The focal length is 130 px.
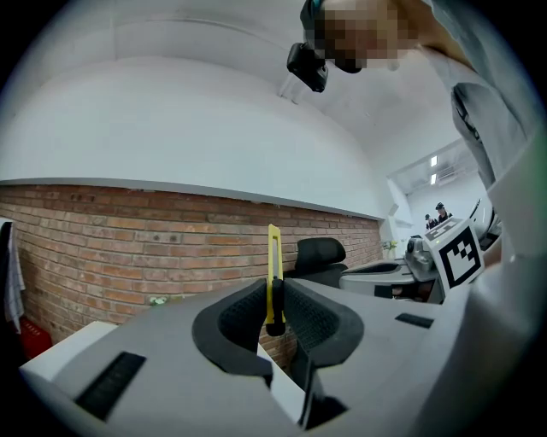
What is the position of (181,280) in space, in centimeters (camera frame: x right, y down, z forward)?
(-45.7, 31.1, 51.7)

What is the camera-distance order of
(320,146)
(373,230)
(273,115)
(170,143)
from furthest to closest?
(373,230) > (320,146) > (273,115) > (170,143)

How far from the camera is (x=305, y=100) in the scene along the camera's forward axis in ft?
5.123

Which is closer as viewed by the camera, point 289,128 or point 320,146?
point 289,128

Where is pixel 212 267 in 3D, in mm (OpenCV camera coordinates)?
(-323, 262, 607)

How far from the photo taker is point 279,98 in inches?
46.37

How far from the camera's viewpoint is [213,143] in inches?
24.64

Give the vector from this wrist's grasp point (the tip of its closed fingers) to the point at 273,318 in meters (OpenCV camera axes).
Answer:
(-0.008, 0.037, -0.013)

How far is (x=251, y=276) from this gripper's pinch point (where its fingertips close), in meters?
0.659

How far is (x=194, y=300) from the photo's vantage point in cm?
6.3

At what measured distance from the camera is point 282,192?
2.508 feet

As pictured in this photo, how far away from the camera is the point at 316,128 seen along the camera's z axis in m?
1.312

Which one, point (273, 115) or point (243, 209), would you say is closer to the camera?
point (243, 209)

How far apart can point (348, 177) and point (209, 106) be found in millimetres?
1448

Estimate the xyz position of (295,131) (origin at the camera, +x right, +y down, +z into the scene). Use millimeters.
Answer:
(191, -790, 1048)

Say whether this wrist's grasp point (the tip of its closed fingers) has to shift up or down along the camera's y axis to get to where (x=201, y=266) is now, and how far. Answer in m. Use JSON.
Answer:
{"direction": "down", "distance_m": 0.199}

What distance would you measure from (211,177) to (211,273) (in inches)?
19.13

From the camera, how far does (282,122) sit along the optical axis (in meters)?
1.005

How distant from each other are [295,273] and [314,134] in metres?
1.364

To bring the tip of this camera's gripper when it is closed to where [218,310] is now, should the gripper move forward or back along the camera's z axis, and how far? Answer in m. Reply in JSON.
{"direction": "back", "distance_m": 0.051}

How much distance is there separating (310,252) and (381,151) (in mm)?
2471

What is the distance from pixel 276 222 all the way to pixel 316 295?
795mm

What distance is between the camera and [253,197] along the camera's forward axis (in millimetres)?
724

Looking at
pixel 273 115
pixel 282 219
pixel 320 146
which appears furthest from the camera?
pixel 320 146

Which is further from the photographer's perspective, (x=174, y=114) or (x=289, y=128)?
(x=289, y=128)

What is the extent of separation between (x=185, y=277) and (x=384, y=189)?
266.1 centimetres

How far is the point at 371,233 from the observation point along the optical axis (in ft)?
5.041
